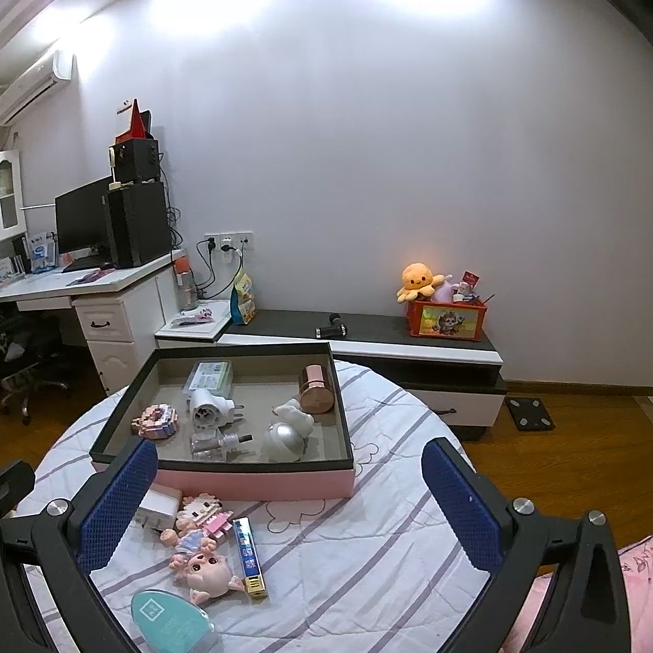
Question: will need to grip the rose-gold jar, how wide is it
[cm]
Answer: ~3.9 centimeters

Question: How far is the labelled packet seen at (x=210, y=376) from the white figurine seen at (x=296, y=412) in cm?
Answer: ~15.9 centimeters

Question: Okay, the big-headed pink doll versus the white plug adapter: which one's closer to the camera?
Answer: the big-headed pink doll

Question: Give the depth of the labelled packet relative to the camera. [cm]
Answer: ~44.6 centimeters

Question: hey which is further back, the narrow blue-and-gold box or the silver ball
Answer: the silver ball

